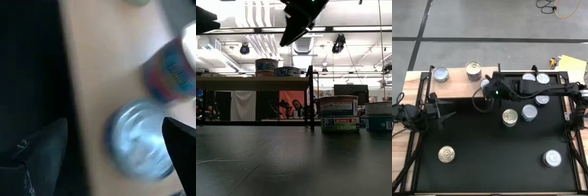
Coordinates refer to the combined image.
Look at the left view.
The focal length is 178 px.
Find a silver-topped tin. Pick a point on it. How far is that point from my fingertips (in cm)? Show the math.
Where the fingertips would meet: pixel (119, 126), depth: about 10.9 cm
Silver-topped tin: pixel (139, 138), depth: about 18.4 cm
Forward = object depth - fingertip depth = 18.4 - 10.9 = 7.5 cm
Right of the fingertips: about 2.7 cm
Down from the fingertips: about 2.5 cm
Total distance = sqrt(forward^2 + right^2 + down^2) = sqrt(7.5^2 + 2.7^2 + 2.5^2) = 8.4 cm
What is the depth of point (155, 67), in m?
0.230
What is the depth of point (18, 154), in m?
0.063
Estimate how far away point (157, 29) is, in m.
0.322
